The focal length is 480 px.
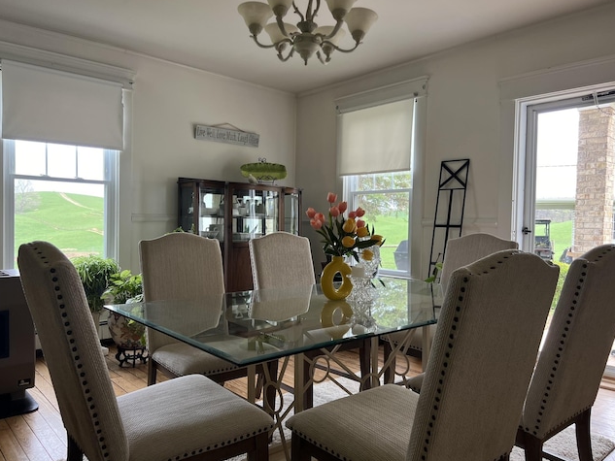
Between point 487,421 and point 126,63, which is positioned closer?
point 487,421

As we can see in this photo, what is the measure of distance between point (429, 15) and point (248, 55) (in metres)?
1.64

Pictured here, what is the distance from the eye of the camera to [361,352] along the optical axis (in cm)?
279

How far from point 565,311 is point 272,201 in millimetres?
3472

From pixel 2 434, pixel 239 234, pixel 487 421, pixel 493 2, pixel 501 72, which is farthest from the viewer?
pixel 239 234

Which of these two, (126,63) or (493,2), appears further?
(126,63)

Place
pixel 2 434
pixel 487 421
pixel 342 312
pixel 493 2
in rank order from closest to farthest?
pixel 487 421 < pixel 342 312 < pixel 2 434 < pixel 493 2

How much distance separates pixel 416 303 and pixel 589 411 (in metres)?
0.80

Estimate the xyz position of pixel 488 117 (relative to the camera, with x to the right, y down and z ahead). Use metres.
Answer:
(1.44, -0.90, 3.81)

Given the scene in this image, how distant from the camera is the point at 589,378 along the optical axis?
5.55 ft

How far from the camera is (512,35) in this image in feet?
11.9

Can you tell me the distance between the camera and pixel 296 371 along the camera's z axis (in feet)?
6.21

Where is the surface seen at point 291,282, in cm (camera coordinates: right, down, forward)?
(-9, 32, 289)

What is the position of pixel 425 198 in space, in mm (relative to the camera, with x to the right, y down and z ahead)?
(1041, -284, 4237)

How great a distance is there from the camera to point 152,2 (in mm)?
3168

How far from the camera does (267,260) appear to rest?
110 inches

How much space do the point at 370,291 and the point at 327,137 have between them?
298 cm

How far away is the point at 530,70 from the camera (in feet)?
11.6

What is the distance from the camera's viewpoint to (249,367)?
1.89 meters

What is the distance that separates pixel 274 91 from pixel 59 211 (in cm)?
252

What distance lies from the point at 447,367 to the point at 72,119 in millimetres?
3711

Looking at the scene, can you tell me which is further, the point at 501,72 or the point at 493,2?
the point at 501,72

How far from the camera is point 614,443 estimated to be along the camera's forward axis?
2.38 m
